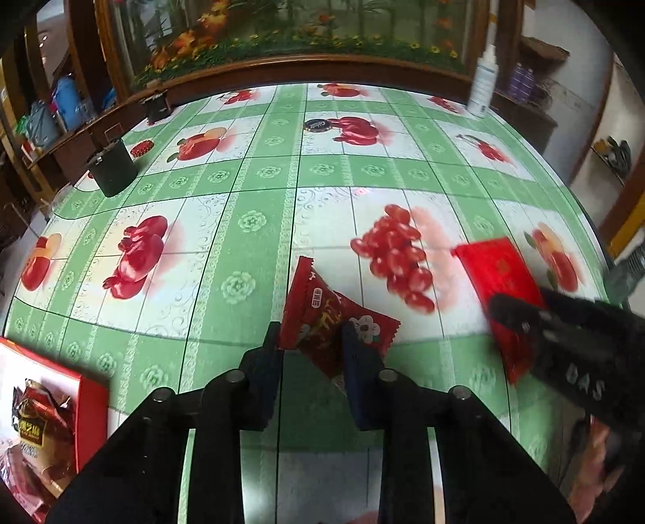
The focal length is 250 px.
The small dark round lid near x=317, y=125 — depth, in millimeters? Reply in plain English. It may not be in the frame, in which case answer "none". The distance between the lens and the small dark round lid near x=317, y=125 is 283 millimeters.
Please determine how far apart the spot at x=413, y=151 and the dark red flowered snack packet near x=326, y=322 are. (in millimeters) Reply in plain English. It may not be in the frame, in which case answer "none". As the crow flies, the spot at x=413, y=151 to the dark red flowered snack packet near x=326, y=322 is 236 millimeters.
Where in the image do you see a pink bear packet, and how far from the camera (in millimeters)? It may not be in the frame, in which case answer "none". none
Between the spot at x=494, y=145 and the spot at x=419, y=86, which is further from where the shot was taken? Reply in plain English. Ranking the spot at x=419, y=86 and the spot at x=494, y=145 by depth, the farther comes out as the spot at x=419, y=86.
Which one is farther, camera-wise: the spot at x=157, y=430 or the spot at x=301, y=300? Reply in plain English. Between the spot at x=157, y=430 and the spot at x=301, y=300, the object deeper in the scene is the spot at x=301, y=300.
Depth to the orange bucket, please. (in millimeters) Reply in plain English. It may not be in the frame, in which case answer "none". none
